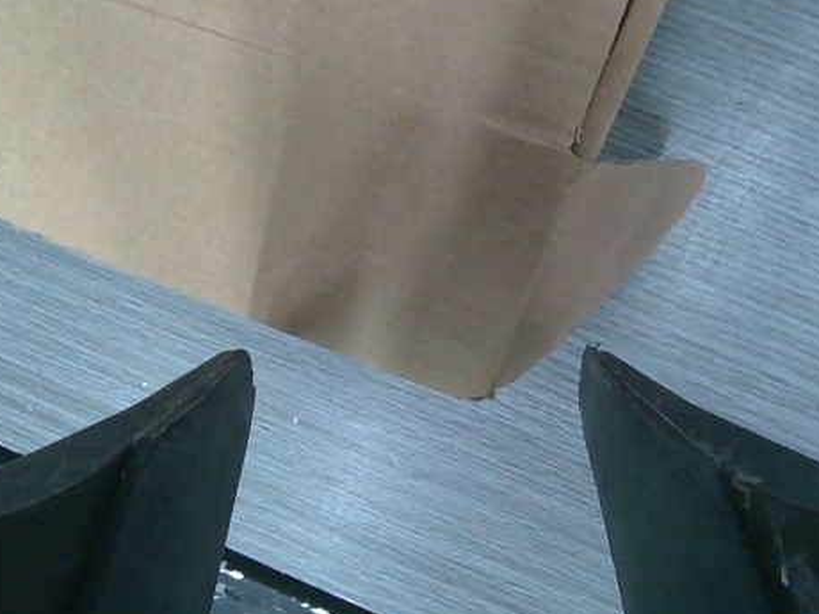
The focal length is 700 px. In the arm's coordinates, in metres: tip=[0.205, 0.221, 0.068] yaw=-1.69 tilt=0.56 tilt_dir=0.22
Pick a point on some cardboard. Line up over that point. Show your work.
Cardboard: at (305, 82)
Going straight down, the gripper lands at: (453, 271)
Error right in the image ~ -0.014 m
Error up in the image ~ 0.058 m
Image right, in the arm's axes = (cos(yaw), sin(yaw)) = (cos(-1.69), sin(-1.69)) = (-0.119, -0.993)
Image up, in the arm's axes = (-sin(yaw), cos(yaw)) = (0.993, -0.119)
Move = error right * image right + error up * image up = -0.014 * (-0.119, -0.993) + 0.058 * (0.993, -0.119) = (0.059, 0.007) m
New position = tip + move = (0.205, 0.221) + (0.059, 0.007) = (0.264, 0.228) m
Length of the move = sqrt(0.059**2 + 0.007**2) = 0.059 m
Lined up before moving (within 0.02 m)? 0.059 >= 0.02, so no
